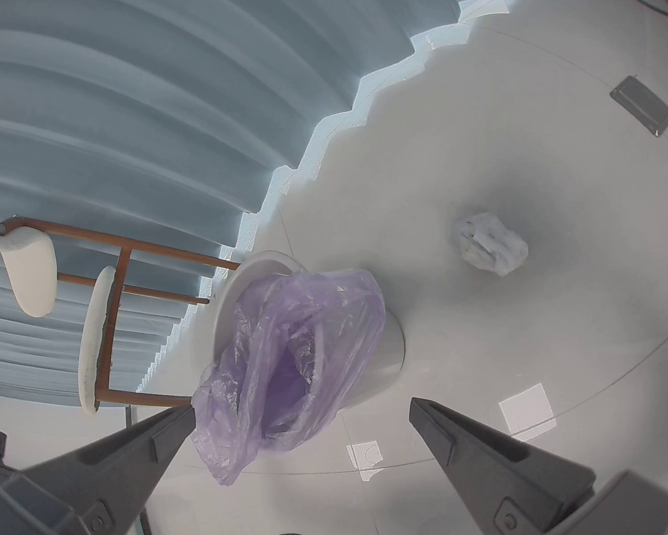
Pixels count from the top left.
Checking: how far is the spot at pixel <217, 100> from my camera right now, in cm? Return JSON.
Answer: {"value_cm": 43.2}
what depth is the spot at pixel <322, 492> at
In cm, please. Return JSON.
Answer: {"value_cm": 36.3}
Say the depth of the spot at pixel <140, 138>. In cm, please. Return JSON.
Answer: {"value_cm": 42.4}
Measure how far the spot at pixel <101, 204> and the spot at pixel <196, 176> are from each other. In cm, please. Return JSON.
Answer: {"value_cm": 29.2}
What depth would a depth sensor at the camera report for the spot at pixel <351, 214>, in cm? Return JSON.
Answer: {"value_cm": 51.8}
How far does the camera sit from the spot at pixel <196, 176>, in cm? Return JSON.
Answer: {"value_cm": 55.6}
